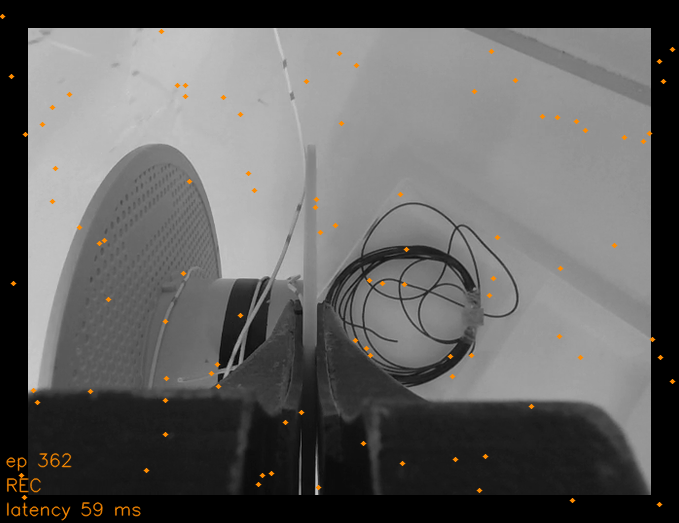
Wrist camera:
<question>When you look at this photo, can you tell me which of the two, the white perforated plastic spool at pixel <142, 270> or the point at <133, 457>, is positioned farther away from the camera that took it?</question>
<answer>the white perforated plastic spool at pixel <142, 270></answer>
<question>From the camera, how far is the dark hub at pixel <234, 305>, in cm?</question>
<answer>16.5 cm</answer>
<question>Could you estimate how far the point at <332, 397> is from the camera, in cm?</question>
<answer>7.0 cm</answer>
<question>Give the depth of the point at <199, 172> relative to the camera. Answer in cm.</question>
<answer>42.1 cm</answer>
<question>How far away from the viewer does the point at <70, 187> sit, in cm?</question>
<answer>41.3 cm</answer>
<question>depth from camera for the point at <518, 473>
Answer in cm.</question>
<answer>3.1 cm</answer>
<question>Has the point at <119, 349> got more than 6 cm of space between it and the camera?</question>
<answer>yes</answer>
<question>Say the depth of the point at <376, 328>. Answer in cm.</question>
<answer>39.2 cm</answer>
